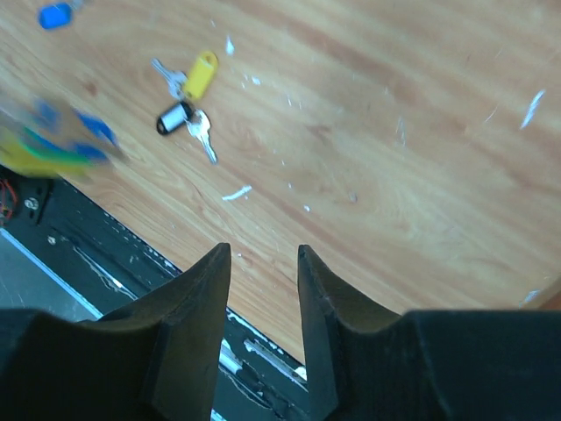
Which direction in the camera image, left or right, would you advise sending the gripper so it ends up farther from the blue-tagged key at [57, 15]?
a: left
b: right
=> b
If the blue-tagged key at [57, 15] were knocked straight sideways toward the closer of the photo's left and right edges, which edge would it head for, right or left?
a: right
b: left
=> b
